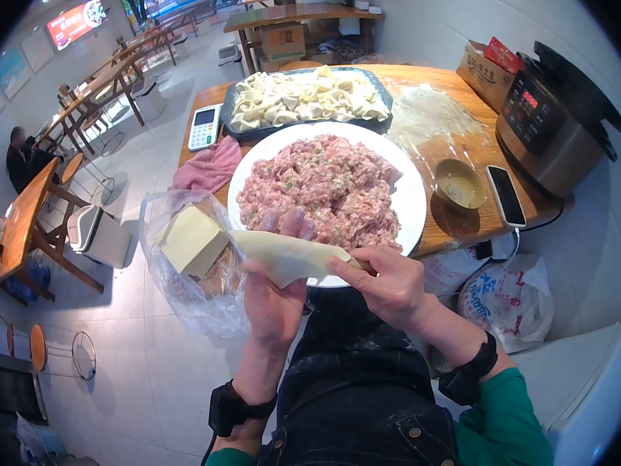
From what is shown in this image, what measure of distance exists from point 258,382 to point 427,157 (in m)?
0.543

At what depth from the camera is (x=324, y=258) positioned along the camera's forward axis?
0.791ft

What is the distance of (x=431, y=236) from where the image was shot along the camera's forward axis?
0.397m

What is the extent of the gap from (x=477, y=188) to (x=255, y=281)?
45.0 cm

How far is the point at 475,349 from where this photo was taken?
231 millimetres

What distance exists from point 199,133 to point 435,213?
22.14 inches

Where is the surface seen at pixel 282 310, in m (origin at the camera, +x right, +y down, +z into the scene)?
(-0.031, 0.086, 0.254)

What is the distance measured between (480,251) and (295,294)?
2.712 ft

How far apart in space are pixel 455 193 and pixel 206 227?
1.540 feet

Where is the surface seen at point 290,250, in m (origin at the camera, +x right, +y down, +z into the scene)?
(-0.019, 0.017, 0.232)

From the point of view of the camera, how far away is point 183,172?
42.4 centimetres

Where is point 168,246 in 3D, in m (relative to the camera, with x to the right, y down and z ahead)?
(-0.240, 0.021, 0.353)

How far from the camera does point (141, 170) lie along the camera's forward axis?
161.4 cm

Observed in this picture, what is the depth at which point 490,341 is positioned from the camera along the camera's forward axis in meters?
0.234

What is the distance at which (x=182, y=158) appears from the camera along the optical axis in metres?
0.510

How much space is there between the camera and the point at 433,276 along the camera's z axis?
898 millimetres

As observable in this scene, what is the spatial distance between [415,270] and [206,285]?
0.317 m

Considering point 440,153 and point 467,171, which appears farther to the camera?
point 440,153

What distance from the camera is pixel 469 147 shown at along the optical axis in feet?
1.659
